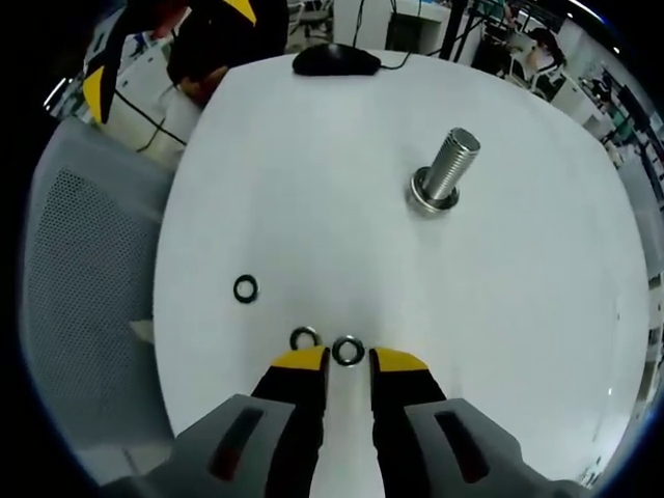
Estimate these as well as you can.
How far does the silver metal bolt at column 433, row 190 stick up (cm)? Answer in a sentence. The silver metal bolt at column 433, row 190 rises 6.7 cm from the table.
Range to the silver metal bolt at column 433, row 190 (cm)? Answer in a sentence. The silver metal bolt at column 433, row 190 appears at a camera distance of 12.6 cm.
